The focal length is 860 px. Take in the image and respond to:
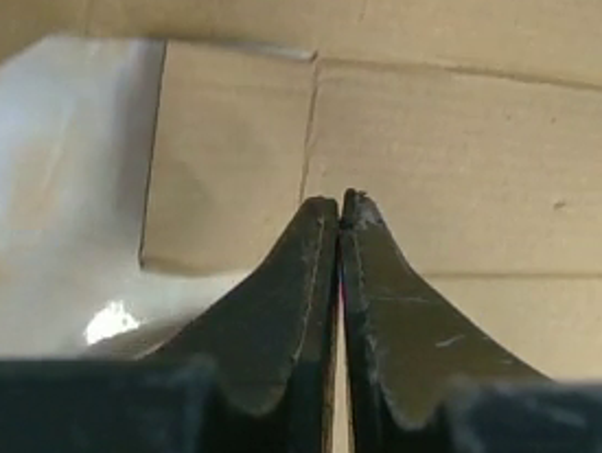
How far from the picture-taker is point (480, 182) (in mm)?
209

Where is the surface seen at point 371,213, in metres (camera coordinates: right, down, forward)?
(0.011, -0.002, 0.136)

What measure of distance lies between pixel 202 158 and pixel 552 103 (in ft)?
0.300

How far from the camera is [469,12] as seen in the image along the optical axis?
0.186 meters

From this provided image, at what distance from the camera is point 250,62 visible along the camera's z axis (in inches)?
6.82

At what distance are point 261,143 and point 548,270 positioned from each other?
3.61 inches

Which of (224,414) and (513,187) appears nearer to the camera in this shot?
(224,414)

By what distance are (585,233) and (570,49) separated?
0.053m

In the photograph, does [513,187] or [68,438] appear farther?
[513,187]

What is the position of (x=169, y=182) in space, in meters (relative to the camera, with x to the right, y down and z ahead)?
(-0.026, -0.009, 0.174)

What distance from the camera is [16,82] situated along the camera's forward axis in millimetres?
156

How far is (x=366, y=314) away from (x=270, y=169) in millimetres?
93

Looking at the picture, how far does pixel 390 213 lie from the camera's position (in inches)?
7.87

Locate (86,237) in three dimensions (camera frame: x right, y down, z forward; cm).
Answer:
(-4.1, 0.2, 16.8)

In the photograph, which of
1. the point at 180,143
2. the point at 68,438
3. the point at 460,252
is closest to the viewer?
the point at 68,438

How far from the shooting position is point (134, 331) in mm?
178

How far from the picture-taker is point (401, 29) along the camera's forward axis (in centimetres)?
18.3

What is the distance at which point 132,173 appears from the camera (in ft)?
0.557

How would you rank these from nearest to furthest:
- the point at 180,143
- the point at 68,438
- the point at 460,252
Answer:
the point at 68,438 < the point at 180,143 < the point at 460,252

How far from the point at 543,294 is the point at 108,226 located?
0.119 meters

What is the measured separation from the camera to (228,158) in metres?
0.178
